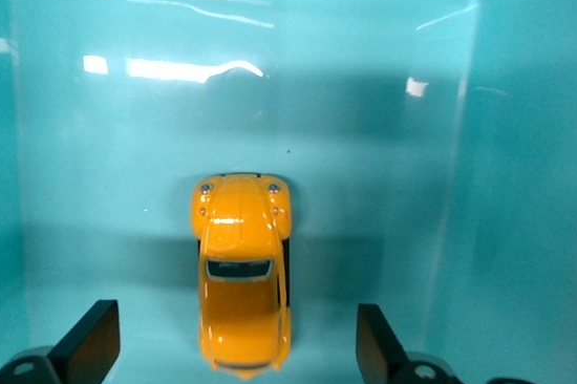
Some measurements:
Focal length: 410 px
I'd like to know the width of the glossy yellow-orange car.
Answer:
About 1.6 inches.
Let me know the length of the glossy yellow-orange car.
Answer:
About 3.7 inches.
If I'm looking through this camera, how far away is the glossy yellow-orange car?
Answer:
About 7.0 inches.
